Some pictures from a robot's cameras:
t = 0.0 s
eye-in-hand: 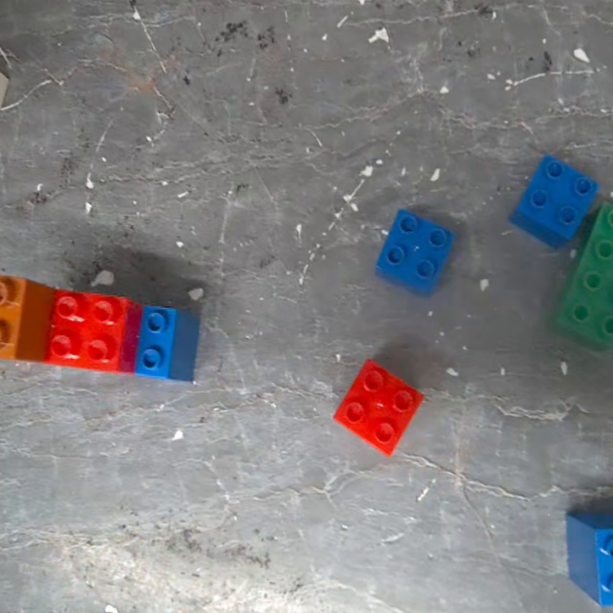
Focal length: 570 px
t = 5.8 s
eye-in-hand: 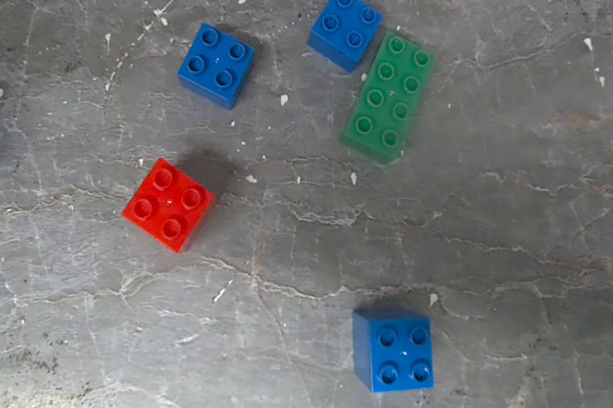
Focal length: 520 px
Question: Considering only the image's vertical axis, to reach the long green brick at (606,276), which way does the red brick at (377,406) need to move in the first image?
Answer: up

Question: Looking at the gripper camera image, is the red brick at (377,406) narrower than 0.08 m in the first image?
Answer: yes

